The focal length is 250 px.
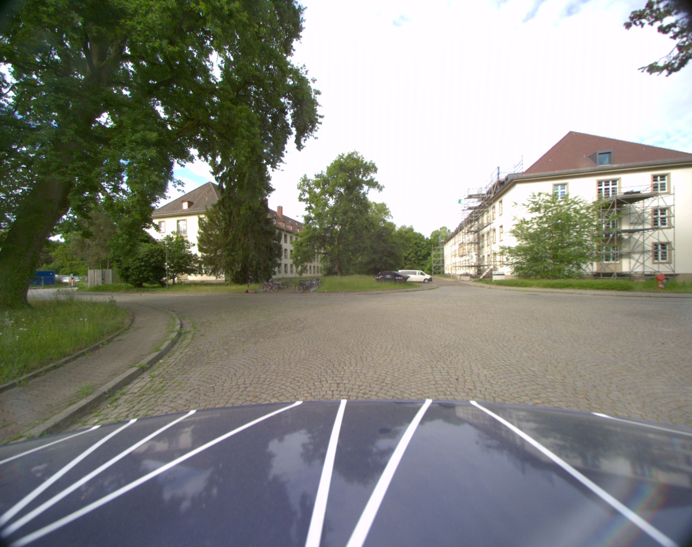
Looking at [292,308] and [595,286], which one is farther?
[595,286]

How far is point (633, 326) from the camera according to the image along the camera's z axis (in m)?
7.20

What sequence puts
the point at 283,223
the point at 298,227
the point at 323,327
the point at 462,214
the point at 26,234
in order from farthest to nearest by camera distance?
1. the point at 298,227
2. the point at 283,223
3. the point at 462,214
4. the point at 26,234
5. the point at 323,327

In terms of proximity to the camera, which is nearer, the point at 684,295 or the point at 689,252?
the point at 684,295

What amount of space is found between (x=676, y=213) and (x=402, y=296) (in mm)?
32043

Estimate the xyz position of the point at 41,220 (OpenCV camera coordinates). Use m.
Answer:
(-11.39, -1.98, 9.33)

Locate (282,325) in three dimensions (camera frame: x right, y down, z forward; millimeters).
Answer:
(-2150, 1749, 8461)

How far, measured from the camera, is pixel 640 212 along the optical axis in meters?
26.1

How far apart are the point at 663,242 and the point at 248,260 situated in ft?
140

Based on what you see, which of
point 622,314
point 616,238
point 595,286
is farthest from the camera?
point 616,238

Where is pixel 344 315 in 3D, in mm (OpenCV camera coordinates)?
(-70, 1621, 9712)

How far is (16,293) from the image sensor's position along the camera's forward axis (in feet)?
32.3

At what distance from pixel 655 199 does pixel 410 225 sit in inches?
1704

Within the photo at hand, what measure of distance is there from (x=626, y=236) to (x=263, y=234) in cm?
3914

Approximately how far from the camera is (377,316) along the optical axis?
9.34 metres

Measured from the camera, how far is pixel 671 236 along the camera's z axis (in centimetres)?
2560

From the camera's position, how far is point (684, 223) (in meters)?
25.3

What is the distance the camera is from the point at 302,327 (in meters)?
8.04

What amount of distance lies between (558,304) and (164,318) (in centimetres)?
1738

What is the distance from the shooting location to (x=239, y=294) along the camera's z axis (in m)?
22.2

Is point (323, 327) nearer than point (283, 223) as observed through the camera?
Yes

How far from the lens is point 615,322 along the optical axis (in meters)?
7.70

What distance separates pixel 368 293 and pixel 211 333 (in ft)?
45.8
